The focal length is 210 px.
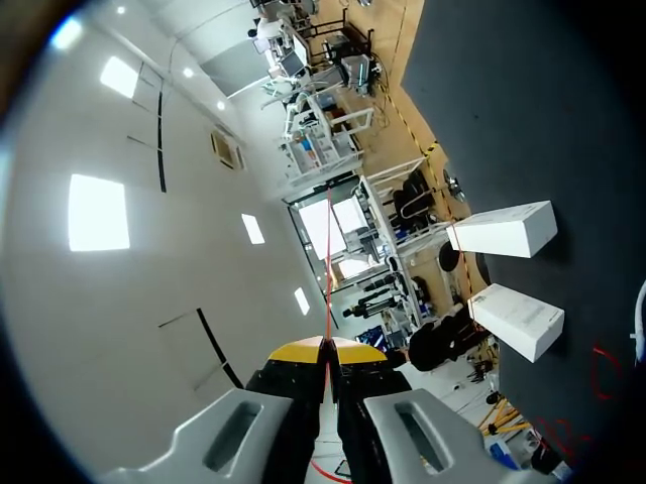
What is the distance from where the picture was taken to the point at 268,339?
9.202ft

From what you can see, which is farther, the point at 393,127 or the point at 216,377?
the point at 393,127

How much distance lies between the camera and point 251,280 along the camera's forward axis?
10.037ft

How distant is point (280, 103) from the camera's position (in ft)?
15.016

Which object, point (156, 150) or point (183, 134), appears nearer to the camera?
point (156, 150)

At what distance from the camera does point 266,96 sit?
180.53 inches

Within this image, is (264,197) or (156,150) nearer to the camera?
(156,150)

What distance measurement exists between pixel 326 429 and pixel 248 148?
6079 millimetres

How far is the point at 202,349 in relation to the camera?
59.98 inches

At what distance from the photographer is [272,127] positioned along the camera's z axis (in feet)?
15.300

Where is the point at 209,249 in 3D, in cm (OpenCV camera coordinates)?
(-143.7, 3.3, 228.9)

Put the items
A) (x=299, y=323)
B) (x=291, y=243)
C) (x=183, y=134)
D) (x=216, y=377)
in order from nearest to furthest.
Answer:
(x=216, y=377) → (x=183, y=134) → (x=299, y=323) → (x=291, y=243)

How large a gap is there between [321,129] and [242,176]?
80.68 inches

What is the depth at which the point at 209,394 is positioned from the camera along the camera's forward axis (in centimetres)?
128.5

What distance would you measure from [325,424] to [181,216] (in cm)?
344.6

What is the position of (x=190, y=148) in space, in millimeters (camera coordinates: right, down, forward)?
(-2005, -1425, 2369)

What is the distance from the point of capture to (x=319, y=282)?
6.531 metres

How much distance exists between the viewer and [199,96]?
8.909 ft

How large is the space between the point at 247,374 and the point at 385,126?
3548 millimetres

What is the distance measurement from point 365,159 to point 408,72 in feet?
13.709

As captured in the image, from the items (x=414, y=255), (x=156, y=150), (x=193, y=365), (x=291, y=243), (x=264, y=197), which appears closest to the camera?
(x=193, y=365)

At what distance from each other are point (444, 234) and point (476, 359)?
1.871 m

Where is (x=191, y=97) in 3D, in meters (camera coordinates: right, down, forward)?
(-2.375, -2.591, 2.410)
